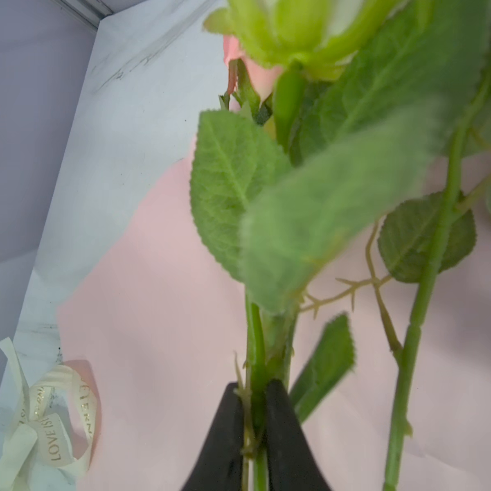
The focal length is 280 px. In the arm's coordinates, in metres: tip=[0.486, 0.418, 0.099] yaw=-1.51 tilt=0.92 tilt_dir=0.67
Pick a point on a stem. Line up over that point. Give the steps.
Stem: pixel (254, 340)
Spot straight below the gripper: (327, 363)
Error right in the picture: about 0.009 m (as if seen from straight overhead; perspective puts the point's pixel left of the landing spot)
Error up in the picture: about 0.017 m
Picture right, in the arm's axes = (cos(yaw), sin(yaw)) = (cos(-1.51), sin(-1.51)) = (0.061, -0.998)
Picture up, in the arm's axes = (-sin(yaw), cos(yaw)) = (0.998, 0.061)
Move = error right * picture right + error up * picture up = 0.009 * (0.061, -0.998) + 0.017 * (0.998, 0.061) = (0.018, -0.008) m
Target = tip + move = (0.486, 0.418) + (0.018, -0.008) = (0.504, 0.410) m
Length of the move = sqrt(0.018^2 + (-0.008)^2) = 0.01970 m
Lined up before moving (within 0.02 m)? 0.01970 < 0.02, so yes
